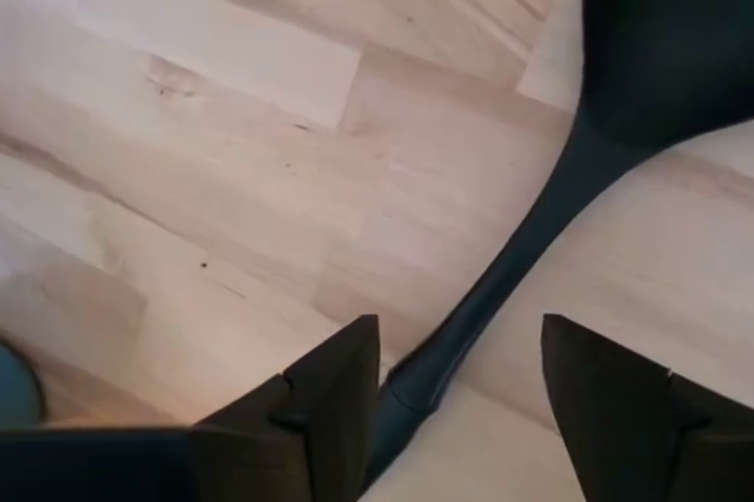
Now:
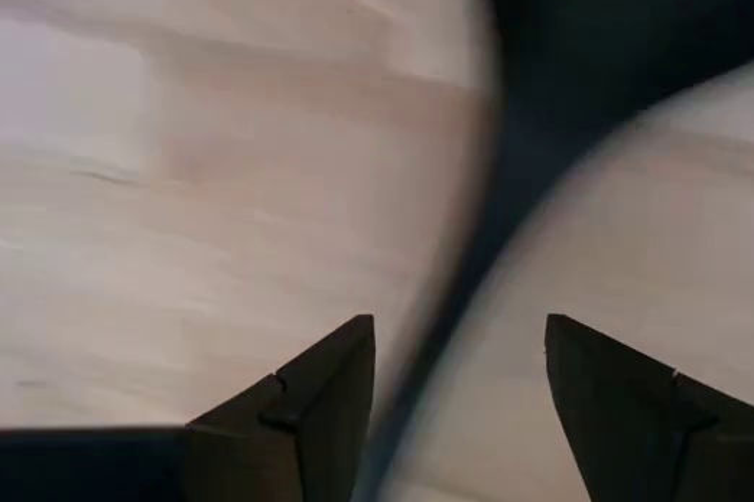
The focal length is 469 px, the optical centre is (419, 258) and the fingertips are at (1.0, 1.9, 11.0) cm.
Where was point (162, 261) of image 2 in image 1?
[326, 190]
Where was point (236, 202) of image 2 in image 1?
[389, 156]
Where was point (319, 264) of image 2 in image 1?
[434, 206]
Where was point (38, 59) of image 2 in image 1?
[282, 42]
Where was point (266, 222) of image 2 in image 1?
[406, 173]
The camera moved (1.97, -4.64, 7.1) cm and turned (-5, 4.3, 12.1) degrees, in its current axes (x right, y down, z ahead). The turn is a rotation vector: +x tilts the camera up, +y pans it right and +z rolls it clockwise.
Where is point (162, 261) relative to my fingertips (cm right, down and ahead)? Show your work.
Match in image 1: (326, 190)
Lens distortion: small
With the camera's turn undone = (326, 190) rotated by (5, -4.3, -12.1) degrees = (270, 172)
Shift in x = 270 - 162 = 108 px
Pixels from centre = 270 - 419 = -149 px
Depth = (focal length * move right - pixels from centre * move ahead) / shift = (469 * 1.97 - (-149) * 7.1) / 108 = (923.93 - (-1057.9)) / 108 = 1981.83 / 108 = 18.4 cm
Right of the camera = (x - centre x) * depth / focal length = (162 - 419) * 18.4 / 469 = -10.1 cm
Down from the camera = (y - centre y) * depth / focal length = (261 - 258) * 18.4 / 469 = 0.1 cm
From the fingertips = (right, down, depth) - fingertips = (-10.1, 0.1, 18.4) - (1.0, 1.9, 11.0) = (-11.1, -1.8, 7.4) cm
Between the fingers? no
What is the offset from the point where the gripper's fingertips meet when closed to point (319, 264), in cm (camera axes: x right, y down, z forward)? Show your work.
Match in image 1: (434, 206)
Lens distortion: small
With the camera's turn undone = (434, 206) rotated by (5, -4.3, -12.1) degrees = (383, 166)
Shift in y = 166 - 264 = -98 px
Pixels from centre = 166 - 258 = -92 px
Depth = (focal length * move down - pixels from centre * move ahead) / shift = (469 * (-4.64) - (-92) * 7.1) / (-98) = (-2176.16 - (-653.2)) / (-98) = -1522.96 / (-98) = 15.5 cm
Right of the camera = (x - centre x) * depth / focal length = (319 - 419) * 15.5 / 469 = -3.3 cm
Down from the camera = (y - centre y) * depth / focal length = (264 - 258) * 15.5 / 469 = 0.2 cm
From the fingertips = (right, down, depth) - fingertips = (-3.3, 0.2, 15.5) - (1.0, 1.9, 11.0) = (-4.3, -1.7, 4.5) cm
Between the fingers? no
